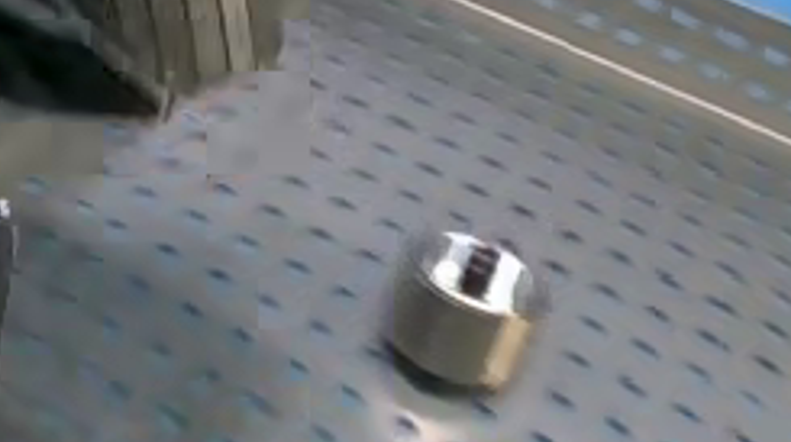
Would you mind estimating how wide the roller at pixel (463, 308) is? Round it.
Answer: 4 cm
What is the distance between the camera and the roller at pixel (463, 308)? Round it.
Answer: 30 cm
